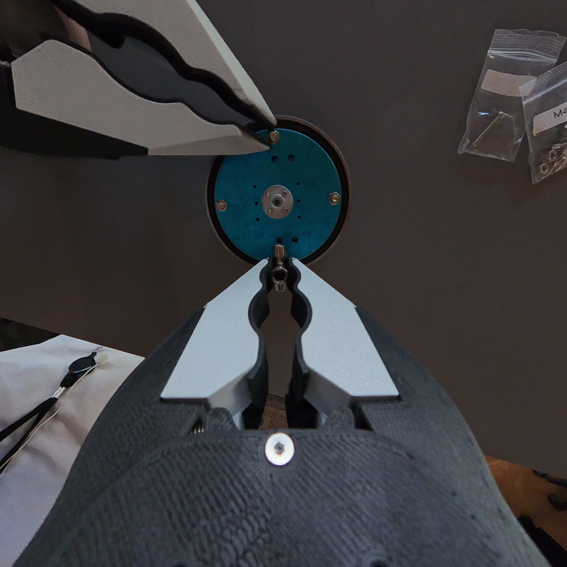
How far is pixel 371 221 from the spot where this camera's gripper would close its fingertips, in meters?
0.079

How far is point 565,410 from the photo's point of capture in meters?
0.230

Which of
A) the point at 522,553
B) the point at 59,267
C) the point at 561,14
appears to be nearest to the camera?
the point at 522,553

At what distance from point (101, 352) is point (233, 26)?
1.325ft

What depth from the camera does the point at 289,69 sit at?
150 mm

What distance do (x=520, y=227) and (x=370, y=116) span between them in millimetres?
138

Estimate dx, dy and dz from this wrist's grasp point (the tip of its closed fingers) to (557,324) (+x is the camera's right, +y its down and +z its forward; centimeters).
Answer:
(23.2, 4.7, 4.7)

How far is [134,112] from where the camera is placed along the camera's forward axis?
0.098 meters

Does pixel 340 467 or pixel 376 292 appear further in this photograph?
pixel 376 292

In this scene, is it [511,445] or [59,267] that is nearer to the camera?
[59,267]

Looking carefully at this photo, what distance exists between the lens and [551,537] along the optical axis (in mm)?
2115

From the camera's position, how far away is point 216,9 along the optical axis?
0.141 metres

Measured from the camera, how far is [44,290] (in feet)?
0.679

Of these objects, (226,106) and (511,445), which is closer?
(226,106)

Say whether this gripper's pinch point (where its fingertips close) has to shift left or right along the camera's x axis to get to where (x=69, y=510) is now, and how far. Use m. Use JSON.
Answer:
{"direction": "left", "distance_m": 0.039}

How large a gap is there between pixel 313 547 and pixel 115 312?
0.768 feet

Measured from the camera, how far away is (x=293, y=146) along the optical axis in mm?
139

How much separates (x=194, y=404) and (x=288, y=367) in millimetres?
173

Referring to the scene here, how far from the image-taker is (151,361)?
74 millimetres

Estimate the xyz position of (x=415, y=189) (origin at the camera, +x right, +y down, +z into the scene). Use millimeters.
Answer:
(94, -67, 170)

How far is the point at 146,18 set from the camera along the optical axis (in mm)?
88

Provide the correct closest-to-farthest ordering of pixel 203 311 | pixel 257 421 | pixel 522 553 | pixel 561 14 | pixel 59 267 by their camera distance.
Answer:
pixel 522 553 → pixel 203 311 → pixel 561 14 → pixel 59 267 → pixel 257 421

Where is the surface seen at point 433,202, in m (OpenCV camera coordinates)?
(0.109, -0.059, 0.173)

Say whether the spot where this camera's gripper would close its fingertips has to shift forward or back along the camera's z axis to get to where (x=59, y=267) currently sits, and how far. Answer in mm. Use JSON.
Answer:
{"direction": "forward", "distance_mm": 46}

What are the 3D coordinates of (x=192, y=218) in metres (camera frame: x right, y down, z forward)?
(-0.070, -0.050, 0.183)

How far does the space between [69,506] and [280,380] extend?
0.197m

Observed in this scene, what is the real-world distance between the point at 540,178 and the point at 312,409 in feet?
0.835
